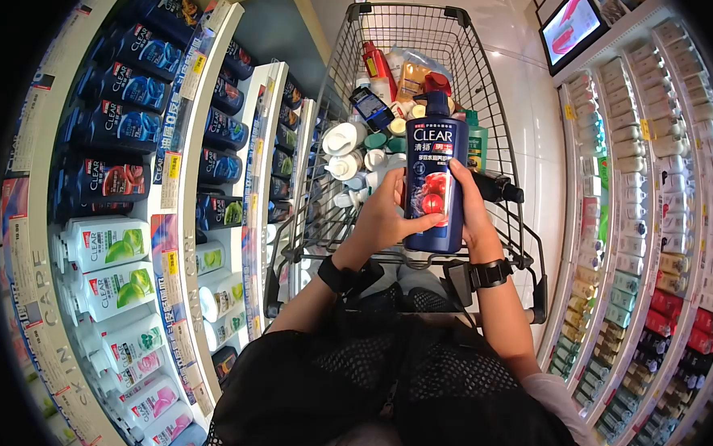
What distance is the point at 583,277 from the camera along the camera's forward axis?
0.956 metres

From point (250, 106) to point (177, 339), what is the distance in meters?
0.644

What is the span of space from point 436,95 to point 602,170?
1560mm

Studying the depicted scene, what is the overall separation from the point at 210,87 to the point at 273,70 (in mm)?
339

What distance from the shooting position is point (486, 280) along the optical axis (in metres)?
0.306

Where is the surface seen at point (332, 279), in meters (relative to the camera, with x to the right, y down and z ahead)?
(-0.032, 0.074, 0.319)

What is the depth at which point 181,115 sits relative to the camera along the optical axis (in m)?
0.335

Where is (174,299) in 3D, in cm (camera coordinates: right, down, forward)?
(-33.6, 13.1, 34.6)

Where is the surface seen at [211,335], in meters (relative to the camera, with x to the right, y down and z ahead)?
(-0.373, 0.273, 0.498)

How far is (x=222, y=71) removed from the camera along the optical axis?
55.3cm

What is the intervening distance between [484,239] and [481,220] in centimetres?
2.8

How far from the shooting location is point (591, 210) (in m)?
0.941

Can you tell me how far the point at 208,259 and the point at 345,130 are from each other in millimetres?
497

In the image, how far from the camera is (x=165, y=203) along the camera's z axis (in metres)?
0.329

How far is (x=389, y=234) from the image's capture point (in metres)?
0.310

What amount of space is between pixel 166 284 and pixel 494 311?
1.769 feet

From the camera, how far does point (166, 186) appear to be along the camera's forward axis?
0.326 metres

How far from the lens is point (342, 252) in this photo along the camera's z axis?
1.078 ft
